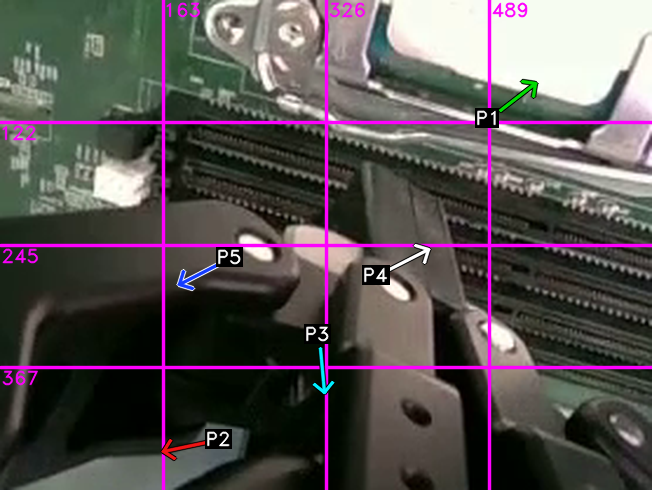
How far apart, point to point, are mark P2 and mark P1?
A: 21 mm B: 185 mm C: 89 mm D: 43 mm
C
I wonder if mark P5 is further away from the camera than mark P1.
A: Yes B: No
B
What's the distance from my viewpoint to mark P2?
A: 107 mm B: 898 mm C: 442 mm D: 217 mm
A
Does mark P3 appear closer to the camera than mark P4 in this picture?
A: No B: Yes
B
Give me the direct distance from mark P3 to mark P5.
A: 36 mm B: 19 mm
B
